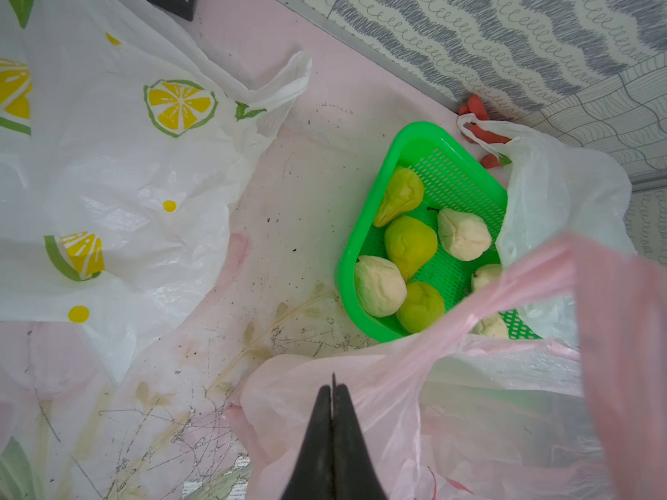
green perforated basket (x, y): (450, 182)
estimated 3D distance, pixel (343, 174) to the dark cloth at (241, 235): not in the image
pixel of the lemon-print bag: (113, 172)
